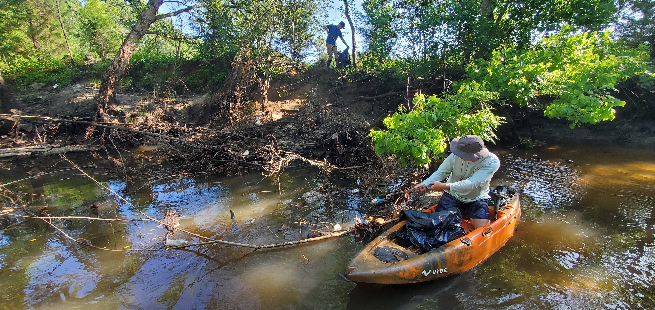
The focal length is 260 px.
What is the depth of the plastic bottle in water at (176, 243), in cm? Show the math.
Edge pixels: (165, 243), (188, 243)
Physical size: about 36.6 cm
Size in the image = 188 - 165 = 23 px
Distance from the camera = focal length * physical size / size in the image = 260 * 36.6 / 23 = 413.7 cm
